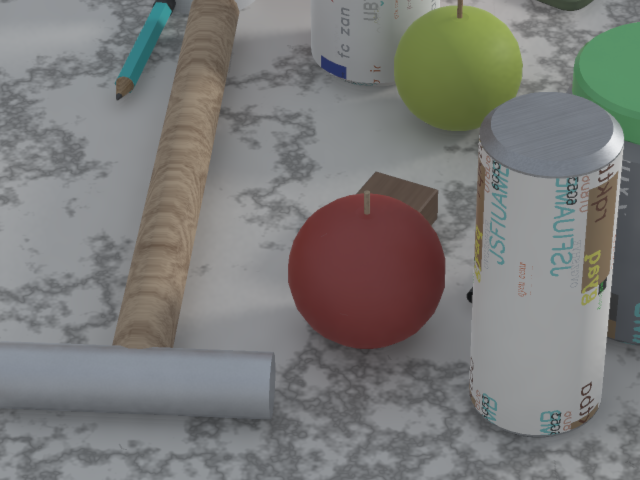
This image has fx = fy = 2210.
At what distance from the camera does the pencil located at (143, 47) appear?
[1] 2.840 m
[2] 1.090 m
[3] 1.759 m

[2] 1.090 m

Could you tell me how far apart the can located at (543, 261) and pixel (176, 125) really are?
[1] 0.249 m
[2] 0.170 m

[1] 0.249 m

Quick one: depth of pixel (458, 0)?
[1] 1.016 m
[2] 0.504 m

[1] 1.016 m

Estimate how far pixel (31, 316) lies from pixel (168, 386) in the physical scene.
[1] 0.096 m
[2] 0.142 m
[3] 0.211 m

[1] 0.096 m

